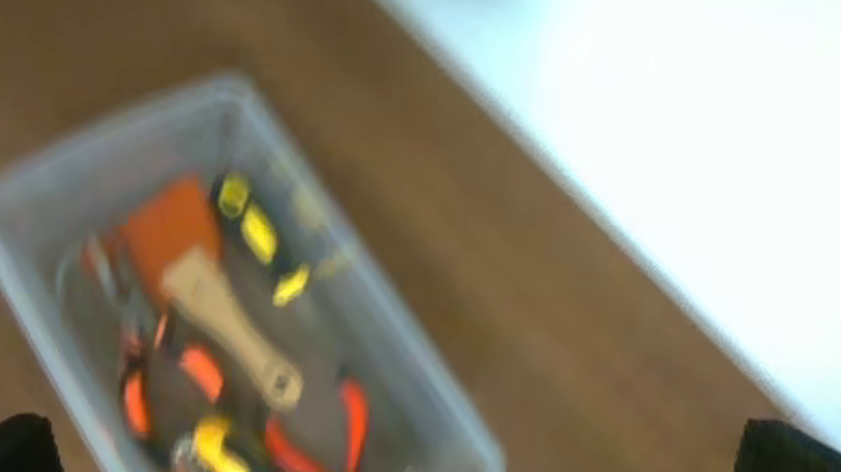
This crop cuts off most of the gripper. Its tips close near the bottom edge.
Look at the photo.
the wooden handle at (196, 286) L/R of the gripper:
left
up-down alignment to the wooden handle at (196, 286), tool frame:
19.2 centimetres down
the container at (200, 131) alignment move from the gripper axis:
14.1 centimetres to the left and 9.1 centimetres down
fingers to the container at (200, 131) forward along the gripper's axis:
39.3 centimetres
